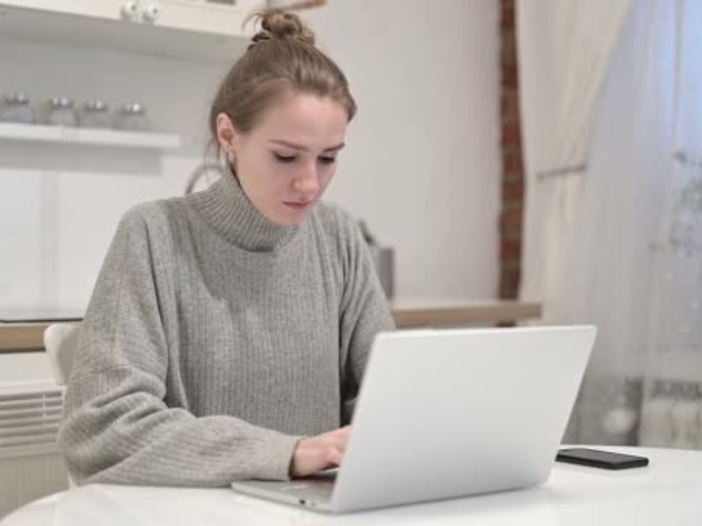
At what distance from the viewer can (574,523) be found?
1.18 metres

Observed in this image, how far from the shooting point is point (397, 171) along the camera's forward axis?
366 cm

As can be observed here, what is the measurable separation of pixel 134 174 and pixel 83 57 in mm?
324

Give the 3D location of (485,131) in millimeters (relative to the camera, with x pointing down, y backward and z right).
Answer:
(-435, -3898, 445)

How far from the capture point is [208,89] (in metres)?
3.23

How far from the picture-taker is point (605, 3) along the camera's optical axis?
325 cm

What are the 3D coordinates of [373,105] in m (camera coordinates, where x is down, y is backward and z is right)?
(-0.48, -3.59, 0.07)

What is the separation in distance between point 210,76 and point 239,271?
5.18 feet

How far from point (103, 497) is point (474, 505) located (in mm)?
406

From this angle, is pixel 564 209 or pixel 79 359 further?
pixel 564 209

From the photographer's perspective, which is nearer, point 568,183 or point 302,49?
point 302,49

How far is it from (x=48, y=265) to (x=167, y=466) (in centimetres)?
170

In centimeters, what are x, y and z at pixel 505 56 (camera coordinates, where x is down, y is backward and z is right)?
(-68, -390, 51)

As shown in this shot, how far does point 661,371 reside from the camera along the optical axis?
2.94 m

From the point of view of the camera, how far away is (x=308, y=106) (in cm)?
161

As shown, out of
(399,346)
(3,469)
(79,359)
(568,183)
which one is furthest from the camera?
(568,183)

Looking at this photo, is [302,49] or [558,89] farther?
[558,89]

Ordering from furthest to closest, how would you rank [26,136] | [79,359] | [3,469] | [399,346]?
1. [26,136]
2. [3,469]
3. [79,359]
4. [399,346]

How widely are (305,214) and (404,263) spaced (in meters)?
2.00

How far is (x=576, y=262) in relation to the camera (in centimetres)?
327

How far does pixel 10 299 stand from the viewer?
2.90 m

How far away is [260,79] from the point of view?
1.65 metres

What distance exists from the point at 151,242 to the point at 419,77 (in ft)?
7.15
